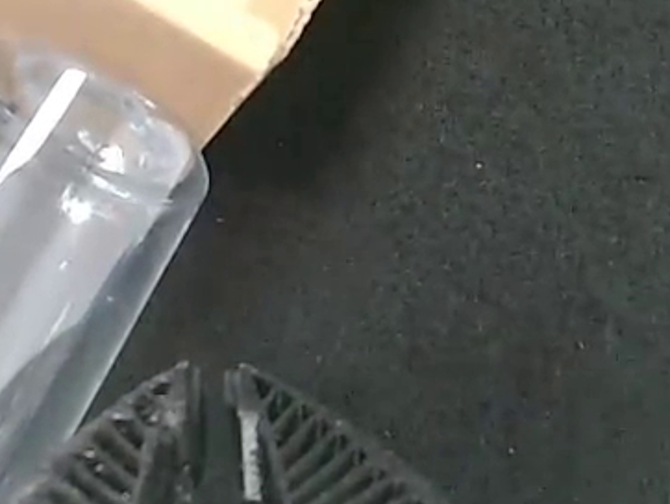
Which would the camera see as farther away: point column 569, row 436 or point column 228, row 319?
Point column 569, row 436, I'd say.

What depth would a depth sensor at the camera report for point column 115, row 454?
I'd estimate 0.106 m.

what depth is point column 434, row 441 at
I'd estimate 0.169 m.

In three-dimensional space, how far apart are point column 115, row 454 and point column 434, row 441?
Straight line: 0.080 m.

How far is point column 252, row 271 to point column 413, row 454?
Just about 0.049 m.

